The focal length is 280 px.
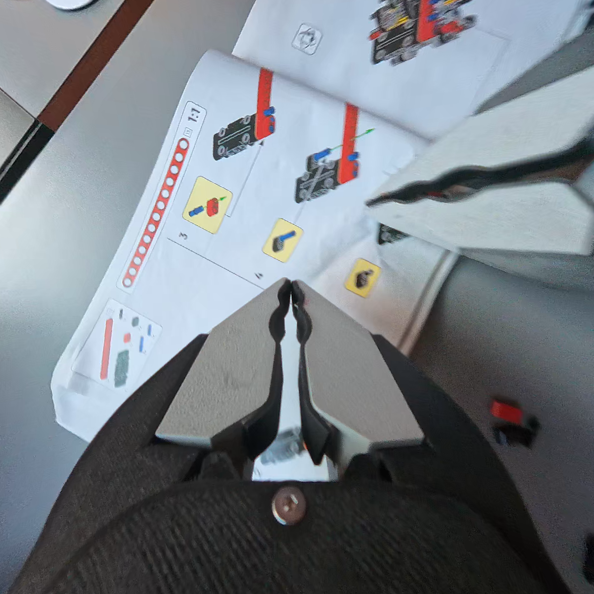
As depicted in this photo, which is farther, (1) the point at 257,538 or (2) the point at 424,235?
(2) the point at 424,235

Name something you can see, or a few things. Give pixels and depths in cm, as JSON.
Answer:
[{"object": "open instruction booklet", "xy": [210, 300], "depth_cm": 18.0}, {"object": "grey table", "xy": [501, 336], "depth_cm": 17.2}]

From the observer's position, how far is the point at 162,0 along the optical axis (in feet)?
0.698

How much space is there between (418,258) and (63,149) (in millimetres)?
265

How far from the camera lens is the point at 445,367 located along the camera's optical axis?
174 millimetres

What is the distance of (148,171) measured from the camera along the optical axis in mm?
204

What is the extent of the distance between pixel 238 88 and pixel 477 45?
14.9 cm

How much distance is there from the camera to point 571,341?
168mm

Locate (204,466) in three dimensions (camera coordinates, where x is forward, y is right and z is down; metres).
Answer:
(0.057, -0.019, 0.035)

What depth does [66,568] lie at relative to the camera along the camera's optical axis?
1.60 inches

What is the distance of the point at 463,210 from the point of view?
5.04 inches

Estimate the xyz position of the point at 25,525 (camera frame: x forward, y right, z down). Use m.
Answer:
(0.194, -0.197, 0.167)

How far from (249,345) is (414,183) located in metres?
0.118

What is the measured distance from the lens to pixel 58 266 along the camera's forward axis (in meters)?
0.206

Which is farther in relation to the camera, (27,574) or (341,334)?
(341,334)

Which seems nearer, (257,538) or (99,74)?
(257,538)

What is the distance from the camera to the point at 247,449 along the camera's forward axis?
0.069m

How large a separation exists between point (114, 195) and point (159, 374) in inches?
7.22
